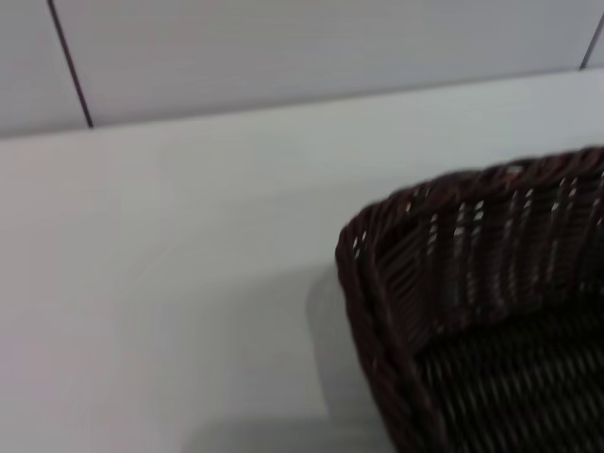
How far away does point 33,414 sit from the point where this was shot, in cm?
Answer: 33.0 centimetres.
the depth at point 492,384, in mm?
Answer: 345 millimetres.
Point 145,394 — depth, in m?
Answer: 0.339 metres.
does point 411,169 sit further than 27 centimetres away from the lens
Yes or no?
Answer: Yes.
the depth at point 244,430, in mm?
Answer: 324 millimetres.
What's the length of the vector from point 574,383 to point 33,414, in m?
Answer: 0.315 metres.
